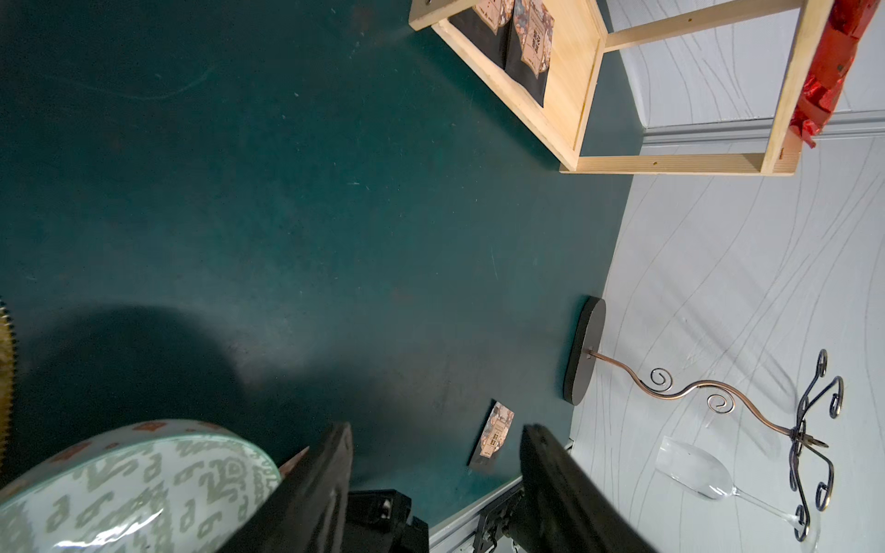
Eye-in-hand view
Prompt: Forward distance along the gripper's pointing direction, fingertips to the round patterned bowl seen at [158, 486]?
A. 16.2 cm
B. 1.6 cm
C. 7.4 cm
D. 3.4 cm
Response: D. 3.4 cm

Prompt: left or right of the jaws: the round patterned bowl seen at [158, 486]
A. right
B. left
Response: B. left

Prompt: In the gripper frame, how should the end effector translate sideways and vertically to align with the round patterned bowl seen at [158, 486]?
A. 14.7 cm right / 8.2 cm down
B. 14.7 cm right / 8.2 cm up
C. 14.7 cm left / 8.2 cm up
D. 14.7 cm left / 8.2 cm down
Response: D. 14.7 cm left / 8.2 cm down

